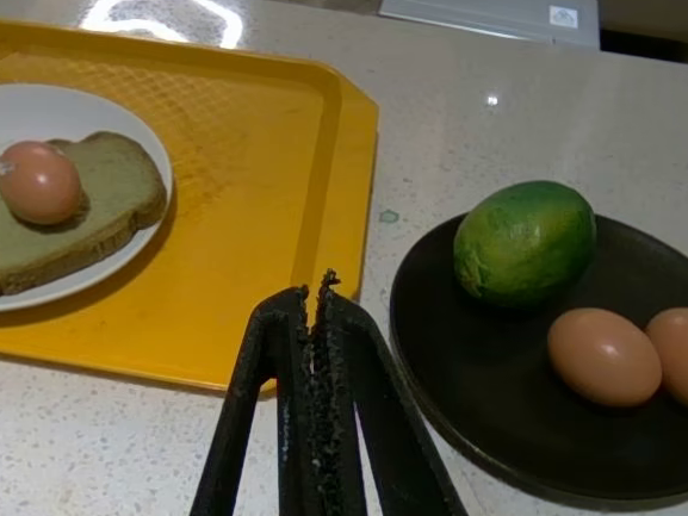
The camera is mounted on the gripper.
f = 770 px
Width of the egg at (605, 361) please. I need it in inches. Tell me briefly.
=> Something like 2.2 inches.
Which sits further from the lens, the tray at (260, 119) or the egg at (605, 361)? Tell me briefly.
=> The tray is further away.
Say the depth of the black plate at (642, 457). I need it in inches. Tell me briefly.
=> It's 14.9 inches away.
